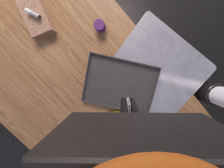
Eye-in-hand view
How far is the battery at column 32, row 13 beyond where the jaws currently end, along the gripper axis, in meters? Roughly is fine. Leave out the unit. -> 0.20
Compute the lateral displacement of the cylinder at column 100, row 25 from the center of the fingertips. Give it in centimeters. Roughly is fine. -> left: 9
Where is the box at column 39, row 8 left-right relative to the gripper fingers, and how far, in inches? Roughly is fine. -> left: 12
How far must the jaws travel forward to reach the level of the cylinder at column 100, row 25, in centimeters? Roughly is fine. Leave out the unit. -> 21
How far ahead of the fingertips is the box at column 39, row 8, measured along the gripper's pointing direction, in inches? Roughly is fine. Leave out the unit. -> 8
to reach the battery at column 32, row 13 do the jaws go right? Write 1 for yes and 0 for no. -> 0
